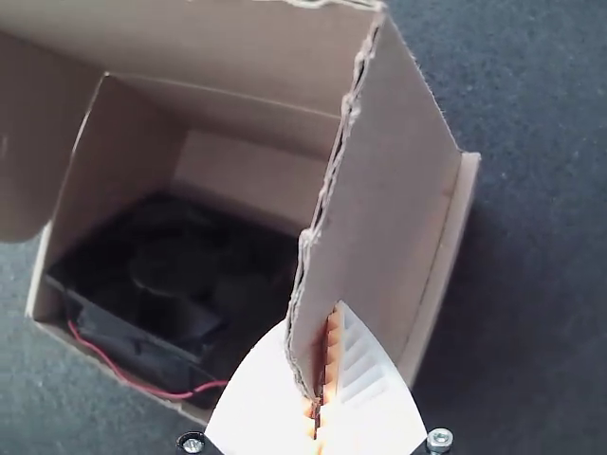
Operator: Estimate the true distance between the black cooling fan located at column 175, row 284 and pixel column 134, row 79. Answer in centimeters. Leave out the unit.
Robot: 9.8
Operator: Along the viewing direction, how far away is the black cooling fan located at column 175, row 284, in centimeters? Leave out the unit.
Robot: 22.1
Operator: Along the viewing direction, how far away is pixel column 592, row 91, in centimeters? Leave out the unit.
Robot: 24.7
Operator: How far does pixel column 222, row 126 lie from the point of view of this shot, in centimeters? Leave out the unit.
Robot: 27.3
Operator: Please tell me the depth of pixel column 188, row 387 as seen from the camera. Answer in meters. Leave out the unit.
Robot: 0.193
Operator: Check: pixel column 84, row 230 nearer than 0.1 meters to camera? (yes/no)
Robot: no
